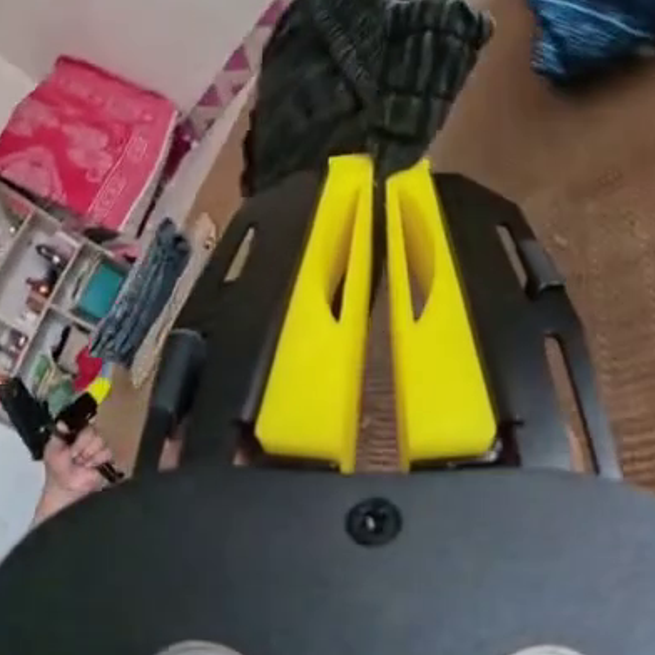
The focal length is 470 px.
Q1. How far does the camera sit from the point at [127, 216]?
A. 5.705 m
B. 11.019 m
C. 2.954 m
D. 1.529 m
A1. C

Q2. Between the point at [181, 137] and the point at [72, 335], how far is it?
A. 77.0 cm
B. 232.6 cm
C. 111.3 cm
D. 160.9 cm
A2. D

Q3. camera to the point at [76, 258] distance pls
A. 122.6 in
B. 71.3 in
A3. A

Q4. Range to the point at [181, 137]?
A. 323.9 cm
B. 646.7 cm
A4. A

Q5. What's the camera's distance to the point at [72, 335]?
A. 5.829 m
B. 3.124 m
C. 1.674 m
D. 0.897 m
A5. B

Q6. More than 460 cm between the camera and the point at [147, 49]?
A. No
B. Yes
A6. A

